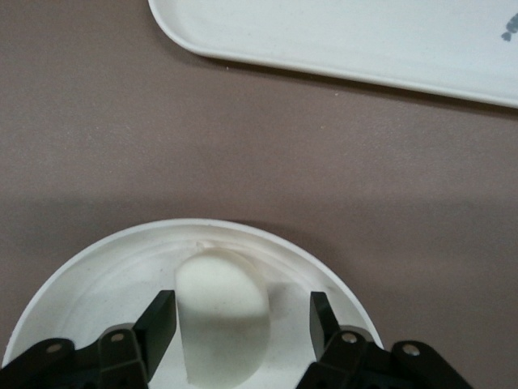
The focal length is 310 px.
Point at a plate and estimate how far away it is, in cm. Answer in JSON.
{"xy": [113, 263], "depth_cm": 16.6}
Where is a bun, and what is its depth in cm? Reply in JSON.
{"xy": [222, 312], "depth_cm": 13.6}
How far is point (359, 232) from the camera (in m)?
0.175
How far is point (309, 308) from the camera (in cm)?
16.1
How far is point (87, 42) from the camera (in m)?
0.170
